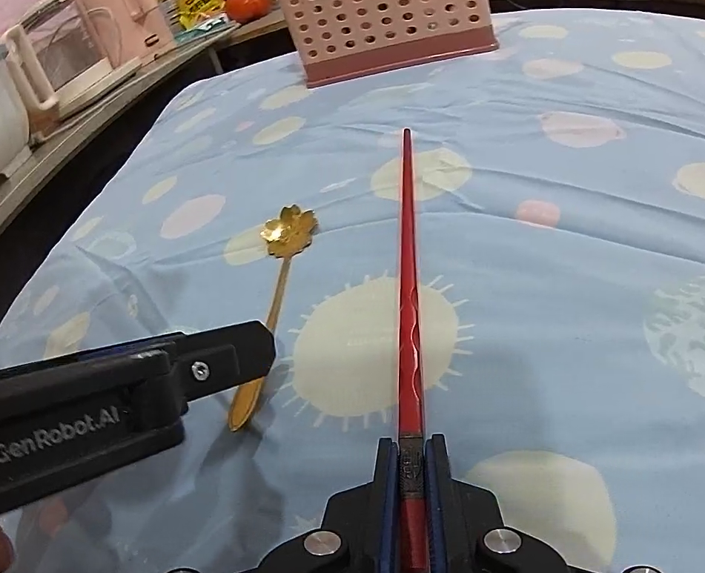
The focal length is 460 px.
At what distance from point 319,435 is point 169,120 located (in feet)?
1.742

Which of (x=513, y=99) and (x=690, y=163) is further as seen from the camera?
(x=513, y=99)

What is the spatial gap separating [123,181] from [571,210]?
16.07 inches

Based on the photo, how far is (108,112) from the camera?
20.21 inches

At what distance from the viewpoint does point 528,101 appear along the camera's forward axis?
0.860 ft

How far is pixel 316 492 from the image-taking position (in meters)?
0.125

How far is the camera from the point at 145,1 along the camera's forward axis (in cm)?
62.8

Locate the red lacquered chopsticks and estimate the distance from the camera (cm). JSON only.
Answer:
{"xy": [409, 287], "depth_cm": 16.9}

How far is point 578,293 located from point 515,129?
132 mm

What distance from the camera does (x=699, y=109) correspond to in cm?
21.1

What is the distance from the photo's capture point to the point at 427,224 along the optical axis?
19.8cm

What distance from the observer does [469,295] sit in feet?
0.527

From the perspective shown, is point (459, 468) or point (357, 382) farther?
point (357, 382)

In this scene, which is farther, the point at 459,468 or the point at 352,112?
the point at 352,112

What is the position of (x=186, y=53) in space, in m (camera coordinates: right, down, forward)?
(-0.275, -0.376, 0.639)

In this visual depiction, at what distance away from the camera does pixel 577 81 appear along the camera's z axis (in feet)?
0.887

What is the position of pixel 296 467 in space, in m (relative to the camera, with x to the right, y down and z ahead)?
(-0.018, 0.055, 0.134)

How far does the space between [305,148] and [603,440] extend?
257 mm
